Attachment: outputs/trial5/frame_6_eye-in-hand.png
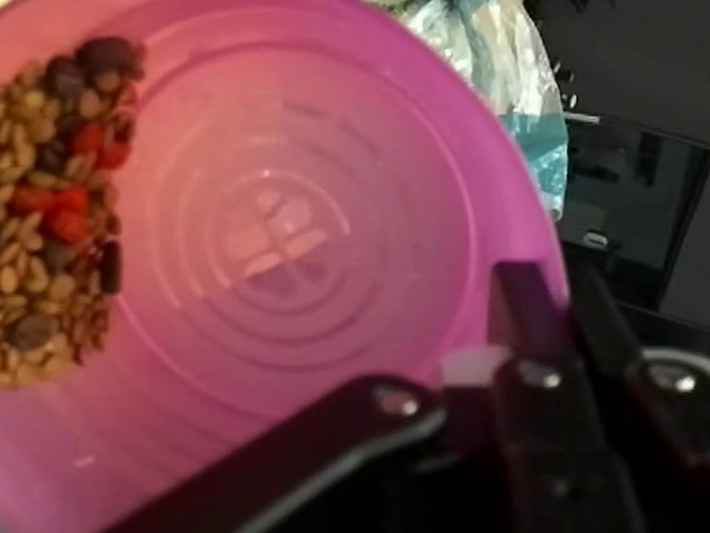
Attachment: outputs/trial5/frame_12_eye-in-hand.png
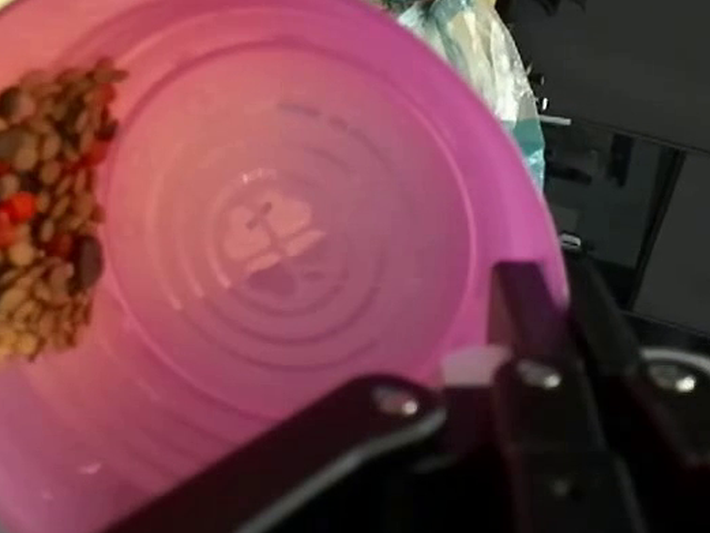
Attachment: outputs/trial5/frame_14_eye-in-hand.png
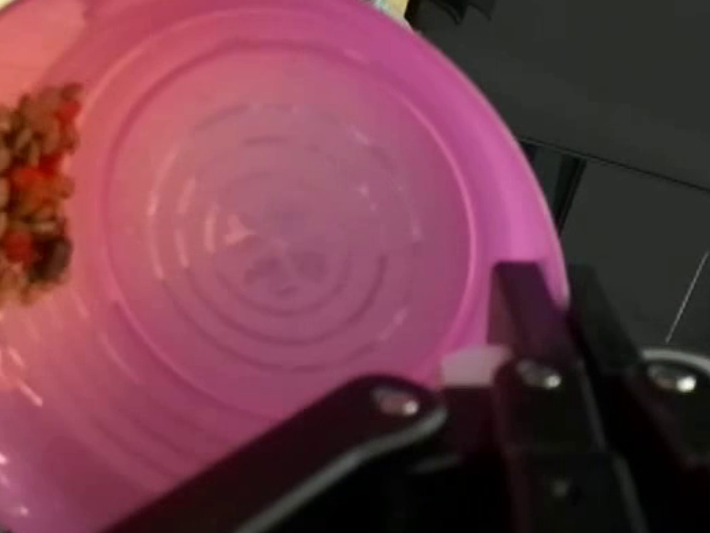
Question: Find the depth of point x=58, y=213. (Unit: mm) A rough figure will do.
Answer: Roughly 181 millimetres.

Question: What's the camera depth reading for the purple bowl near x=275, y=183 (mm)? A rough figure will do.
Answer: Roughly 185 millimetres.

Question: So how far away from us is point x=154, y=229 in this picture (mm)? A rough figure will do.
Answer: Roughly 187 millimetres.

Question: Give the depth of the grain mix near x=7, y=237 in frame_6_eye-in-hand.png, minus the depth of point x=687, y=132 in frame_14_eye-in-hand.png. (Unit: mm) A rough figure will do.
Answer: -5116 millimetres.

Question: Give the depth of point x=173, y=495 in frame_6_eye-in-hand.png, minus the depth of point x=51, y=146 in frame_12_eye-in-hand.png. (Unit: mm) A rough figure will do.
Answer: -74 millimetres.

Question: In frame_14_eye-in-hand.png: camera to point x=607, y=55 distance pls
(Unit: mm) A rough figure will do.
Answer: Roughly 5257 millimetres.

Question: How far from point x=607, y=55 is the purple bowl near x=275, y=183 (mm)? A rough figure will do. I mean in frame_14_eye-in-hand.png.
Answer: Roughly 5366 millimetres.

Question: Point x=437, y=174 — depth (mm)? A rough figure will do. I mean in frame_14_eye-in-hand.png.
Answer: Roughly 181 millimetres.

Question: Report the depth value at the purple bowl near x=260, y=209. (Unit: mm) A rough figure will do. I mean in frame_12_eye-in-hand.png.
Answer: Roughly 186 millimetres.

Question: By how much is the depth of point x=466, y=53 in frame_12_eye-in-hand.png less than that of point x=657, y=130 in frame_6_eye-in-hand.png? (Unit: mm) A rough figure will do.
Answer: 4594 millimetres.

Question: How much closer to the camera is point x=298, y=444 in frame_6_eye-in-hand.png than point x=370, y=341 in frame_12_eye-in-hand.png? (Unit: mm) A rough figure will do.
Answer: 78 millimetres.

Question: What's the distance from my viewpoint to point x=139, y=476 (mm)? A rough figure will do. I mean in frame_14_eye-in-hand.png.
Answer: Roughly 187 millimetres.

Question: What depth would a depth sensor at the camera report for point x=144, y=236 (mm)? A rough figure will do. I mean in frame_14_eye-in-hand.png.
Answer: Roughly 186 millimetres.

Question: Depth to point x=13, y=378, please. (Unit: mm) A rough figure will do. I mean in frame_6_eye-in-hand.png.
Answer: Roughly 180 millimetres.

